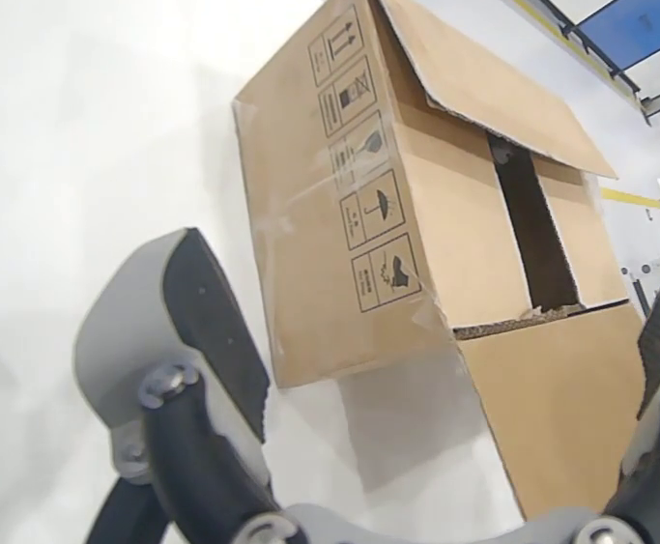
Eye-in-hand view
### Checking: how far is the surface at x=121, y=25 from the surface at x=272, y=408, in centimeters?
29.8 cm.

### Could you estimate how much farther the surface at x=565, y=45 is from the camera than the surface at x=126, y=489, in centimeters?
335.7 cm.

### Estimate how far from the lens the surface at x=272, y=408 is. I need it in centimeters.
34.5 cm.

### How far does the camera sit from the surface at x=230, y=78, in centimeters?
40.9 cm.

